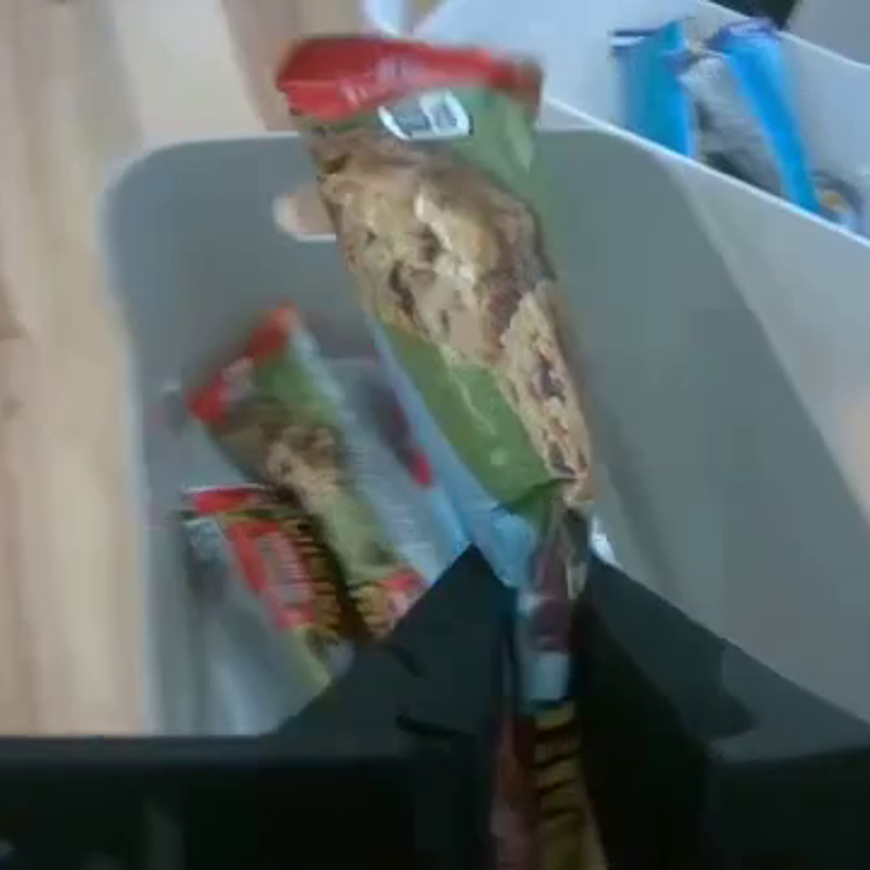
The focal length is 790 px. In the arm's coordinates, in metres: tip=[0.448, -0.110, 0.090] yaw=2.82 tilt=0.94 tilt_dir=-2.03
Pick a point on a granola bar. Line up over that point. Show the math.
Granola bar: at (453, 291)
Going straight down, the gripper lands at: (531, 572)
Gap right in the picture ≈ -0.016 m
Gap up in the picture ≈ 0.021 m
Picture right, in the arm's axes = (cos(yaw), sin(yaw)) = (cos(2.82), sin(2.82)) = (-0.949, 0.316)
Picture up, in the arm's axes = (-sin(yaw), cos(yaw)) = (-0.316, -0.949)
Move = gap right × picture right + gap up × picture up = -0.016 × (-0.949, 0.316) + 0.021 × (-0.316, -0.949) = (0.009, -0.025) m
Goal = tip + move = (0.448, -0.110) + (0.009, -0.025) = (0.457, -0.135) m
Length of the move = √(0.009² + (-0.025)²) = 0.027 m
Already lined up (within 0.02 m)? 0.027 ≥ 0.02, so no
